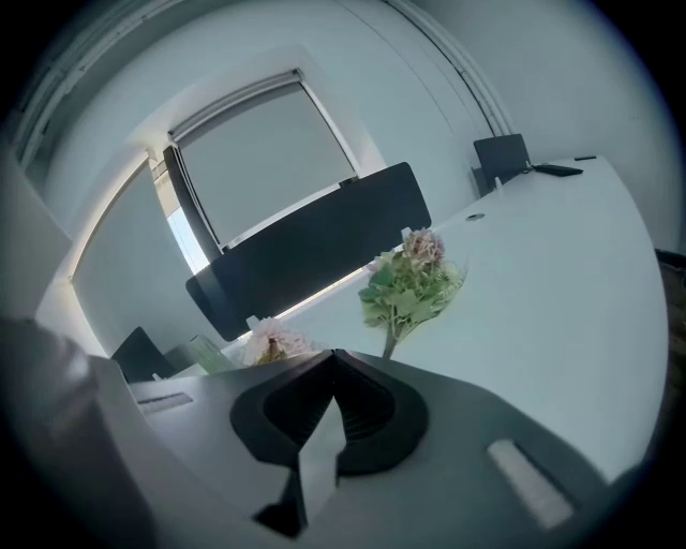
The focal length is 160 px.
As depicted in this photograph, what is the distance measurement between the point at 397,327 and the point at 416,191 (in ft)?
1.505

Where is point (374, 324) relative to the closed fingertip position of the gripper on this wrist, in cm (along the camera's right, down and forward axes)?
(6.4, 3.5, 14.9)

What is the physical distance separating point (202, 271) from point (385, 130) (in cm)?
78.5

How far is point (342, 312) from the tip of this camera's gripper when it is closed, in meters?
0.239

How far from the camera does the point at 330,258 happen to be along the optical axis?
0.452 metres

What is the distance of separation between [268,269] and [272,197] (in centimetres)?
36.6

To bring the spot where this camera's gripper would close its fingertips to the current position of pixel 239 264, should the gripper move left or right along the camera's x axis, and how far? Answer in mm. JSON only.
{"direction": "left", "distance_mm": 268}

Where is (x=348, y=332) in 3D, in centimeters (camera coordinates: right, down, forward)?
(1.6, 10.7, 26.9)

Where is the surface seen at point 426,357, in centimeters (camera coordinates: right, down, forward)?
(9.8, 9.9, 15.9)

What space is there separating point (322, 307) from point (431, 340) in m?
0.288

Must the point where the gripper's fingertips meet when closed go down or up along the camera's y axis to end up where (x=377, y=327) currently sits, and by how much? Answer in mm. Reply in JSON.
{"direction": "down", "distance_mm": 37}

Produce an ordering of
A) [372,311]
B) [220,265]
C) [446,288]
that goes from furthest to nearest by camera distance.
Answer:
1. [220,265]
2. [372,311]
3. [446,288]

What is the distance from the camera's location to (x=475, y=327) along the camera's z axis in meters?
0.153

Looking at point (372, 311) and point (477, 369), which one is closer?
point (477, 369)

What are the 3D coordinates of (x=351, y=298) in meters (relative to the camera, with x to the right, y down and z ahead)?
(0.027, 0.066, 0.381)

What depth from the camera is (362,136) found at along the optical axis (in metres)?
0.504

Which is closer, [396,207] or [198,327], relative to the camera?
[396,207]

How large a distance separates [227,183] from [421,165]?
0.807 m

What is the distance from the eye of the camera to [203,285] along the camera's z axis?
387 millimetres

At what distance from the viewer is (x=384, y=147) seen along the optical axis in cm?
49.5

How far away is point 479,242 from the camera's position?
29.6 centimetres

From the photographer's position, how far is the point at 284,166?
1.958 feet

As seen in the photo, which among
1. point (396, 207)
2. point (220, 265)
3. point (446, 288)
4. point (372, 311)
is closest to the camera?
point (446, 288)

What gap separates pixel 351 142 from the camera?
58.3cm

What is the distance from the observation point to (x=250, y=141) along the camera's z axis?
53.8 cm

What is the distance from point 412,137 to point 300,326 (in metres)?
0.792
